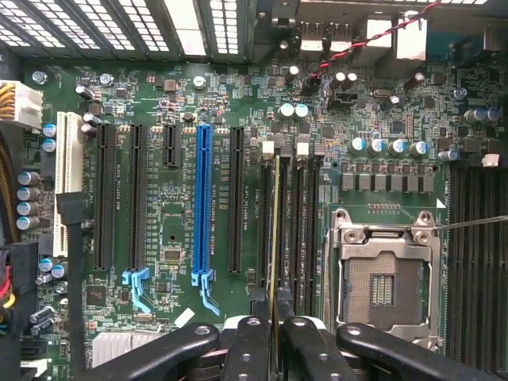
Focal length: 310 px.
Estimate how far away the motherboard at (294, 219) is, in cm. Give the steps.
Physical size: about 26.8 cm
Endpoints: (23, 220), (448, 219)
Size in pixels = sqrt((448 - 23)^2 + (220 - 219)^2) = 425 px
Depth = focal length * physical size / size in pixels = 310 * 26.8 / 425 = 19.5 cm
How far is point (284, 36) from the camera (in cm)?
19.0
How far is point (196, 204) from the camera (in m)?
0.189
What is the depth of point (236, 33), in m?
0.164
